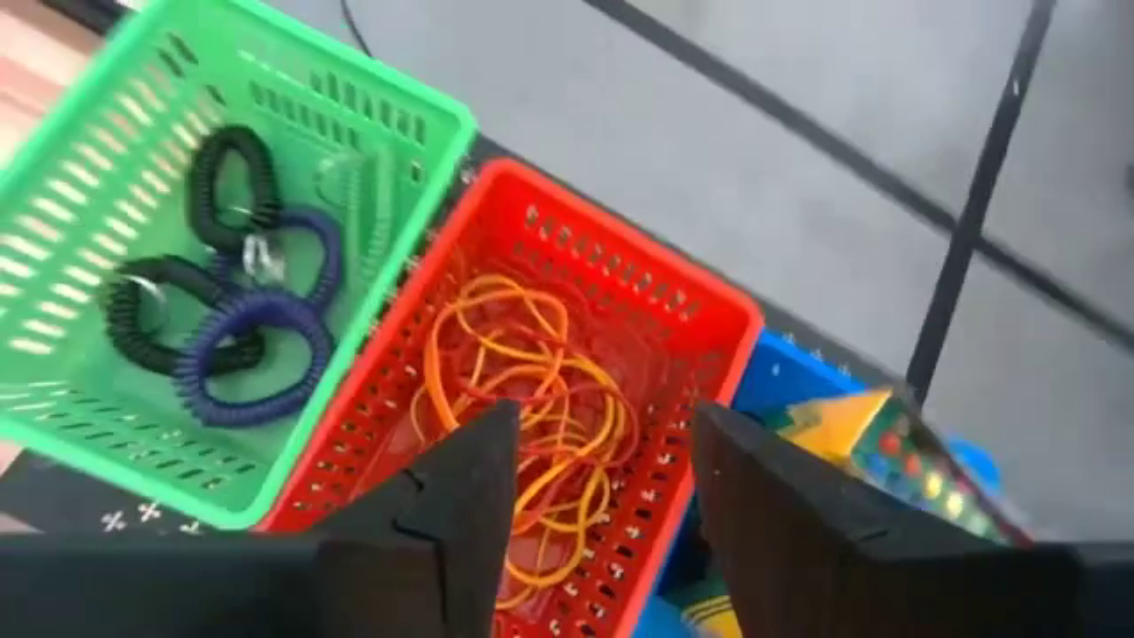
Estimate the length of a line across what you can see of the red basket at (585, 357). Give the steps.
Real span ≈ 11.3 cm
Edge pixels: (372, 336), (680, 511)
Span in pixels = sqrt((680 - 372)^2 + (511 - 336)^2) = 354 px
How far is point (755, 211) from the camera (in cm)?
139.1
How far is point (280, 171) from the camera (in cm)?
23.0
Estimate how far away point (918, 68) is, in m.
1.62
